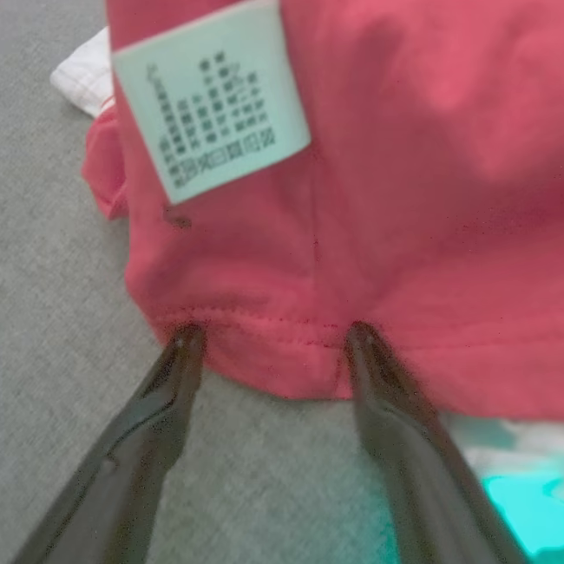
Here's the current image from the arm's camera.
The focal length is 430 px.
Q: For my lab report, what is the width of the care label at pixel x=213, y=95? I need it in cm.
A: approximately 2.9 centimeters
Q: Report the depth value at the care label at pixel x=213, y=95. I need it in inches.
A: approximately 2.9 inches
